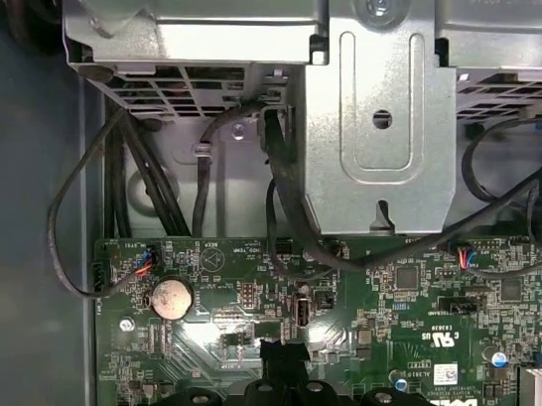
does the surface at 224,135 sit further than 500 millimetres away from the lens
no
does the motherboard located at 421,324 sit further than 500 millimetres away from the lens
no
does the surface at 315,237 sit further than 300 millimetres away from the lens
no
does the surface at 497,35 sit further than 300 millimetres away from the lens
no
